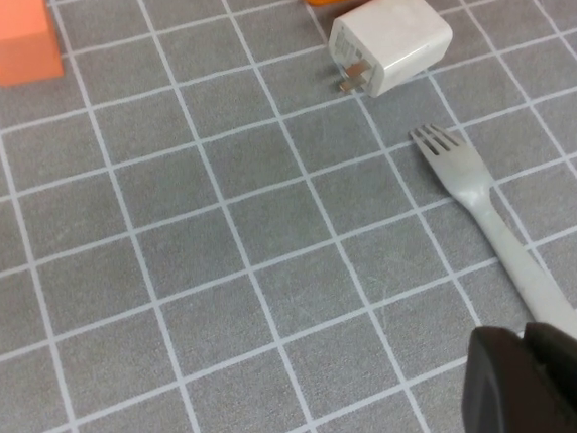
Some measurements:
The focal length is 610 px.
Tell me the distance from the viewpoint to the surface at column 524, row 410. (in centimetres) Round it. Leave out the unit.
8
Estimate how far from the lens the surface at column 30, row 195 is. (in centimetres) Round it. Leave out the unit.
31
what depth is the surface at column 378, row 321 at
(in centimetres) Round it. Leave out the unit.
31
How far does the surface at column 489, row 227 lie from the point of view of this shot in centimetres? Round it. Leave out the unit.
33
